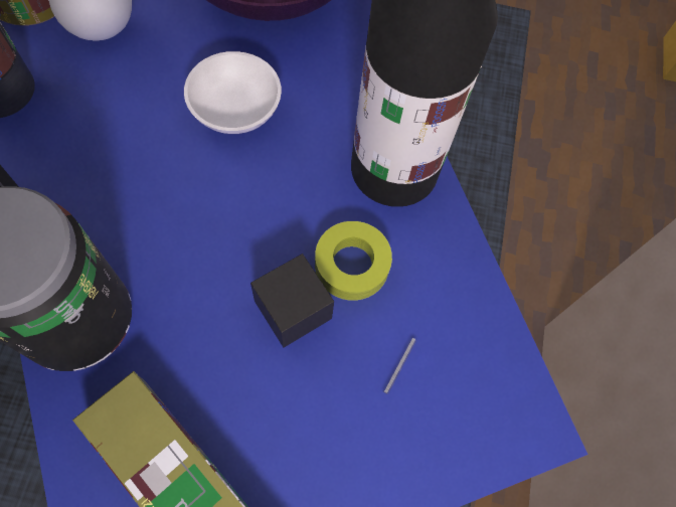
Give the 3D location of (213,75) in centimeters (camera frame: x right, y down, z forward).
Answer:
(-10.8, -15.4, 56.9)

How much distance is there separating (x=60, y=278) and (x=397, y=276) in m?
0.253

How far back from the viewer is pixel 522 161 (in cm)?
162.5

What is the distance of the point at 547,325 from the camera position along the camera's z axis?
143.9 centimetres

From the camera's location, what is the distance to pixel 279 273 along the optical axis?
46.9 cm

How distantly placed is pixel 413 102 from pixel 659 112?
5.094 ft

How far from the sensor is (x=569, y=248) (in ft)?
5.045

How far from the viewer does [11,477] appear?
1.477 ft

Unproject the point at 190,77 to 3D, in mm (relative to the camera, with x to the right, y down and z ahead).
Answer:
(-124, -148, 551)

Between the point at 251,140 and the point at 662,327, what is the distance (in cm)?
66.9

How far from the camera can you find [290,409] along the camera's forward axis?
475 mm

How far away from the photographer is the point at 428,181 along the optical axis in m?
0.516

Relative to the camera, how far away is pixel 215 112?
56.5 centimetres

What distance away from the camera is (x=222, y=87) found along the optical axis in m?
0.574

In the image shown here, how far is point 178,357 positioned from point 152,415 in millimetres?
62

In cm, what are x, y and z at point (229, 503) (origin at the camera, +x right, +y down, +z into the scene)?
(-6.8, 15.8, 41.3)
